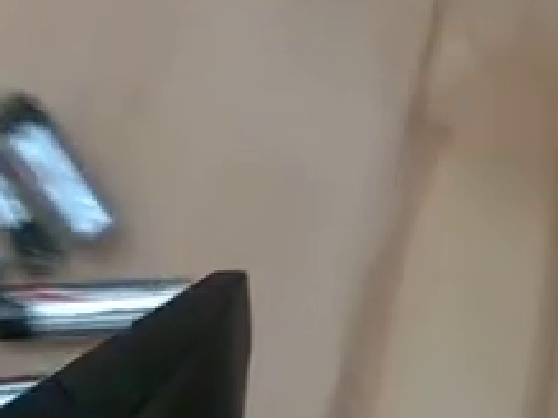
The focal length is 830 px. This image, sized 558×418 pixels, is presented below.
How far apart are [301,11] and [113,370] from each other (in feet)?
0.67

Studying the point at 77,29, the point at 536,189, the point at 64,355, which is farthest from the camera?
the point at 77,29

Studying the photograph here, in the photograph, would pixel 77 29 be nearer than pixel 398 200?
No

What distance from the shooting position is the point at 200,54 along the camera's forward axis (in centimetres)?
25.8

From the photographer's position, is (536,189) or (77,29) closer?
(536,189)

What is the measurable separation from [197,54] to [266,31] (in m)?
0.02

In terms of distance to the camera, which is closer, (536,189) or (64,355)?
(64,355)

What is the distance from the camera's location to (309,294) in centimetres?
22.5

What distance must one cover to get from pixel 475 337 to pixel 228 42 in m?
0.12

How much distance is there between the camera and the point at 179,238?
0.763 feet

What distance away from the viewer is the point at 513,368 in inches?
8.48

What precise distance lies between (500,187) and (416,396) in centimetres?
6.7

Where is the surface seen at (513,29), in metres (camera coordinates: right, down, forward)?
(0.077, -0.059, 0.262)

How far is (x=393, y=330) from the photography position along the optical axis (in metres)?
0.22

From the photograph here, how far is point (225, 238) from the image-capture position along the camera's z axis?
0.763ft

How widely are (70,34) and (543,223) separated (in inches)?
6.12

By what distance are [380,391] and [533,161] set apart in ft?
0.27

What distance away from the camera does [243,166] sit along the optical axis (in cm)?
24.2

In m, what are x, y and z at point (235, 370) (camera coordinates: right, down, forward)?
(-0.005, 0.019, 0.097)

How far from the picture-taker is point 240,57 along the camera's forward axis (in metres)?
0.26

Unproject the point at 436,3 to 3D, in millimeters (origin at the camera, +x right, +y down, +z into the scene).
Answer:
(53, -68, 267)

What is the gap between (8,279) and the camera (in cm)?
22.6

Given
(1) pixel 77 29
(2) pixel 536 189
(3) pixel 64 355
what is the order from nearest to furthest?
1. (3) pixel 64 355
2. (2) pixel 536 189
3. (1) pixel 77 29
